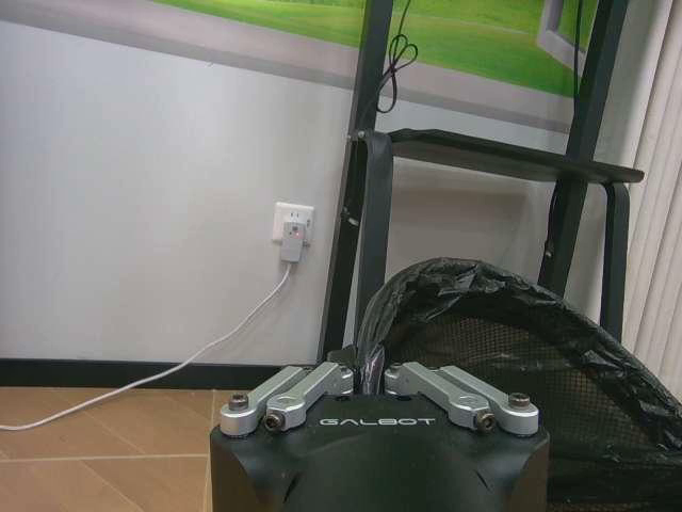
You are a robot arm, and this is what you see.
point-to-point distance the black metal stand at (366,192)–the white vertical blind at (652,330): 85.9 cm.
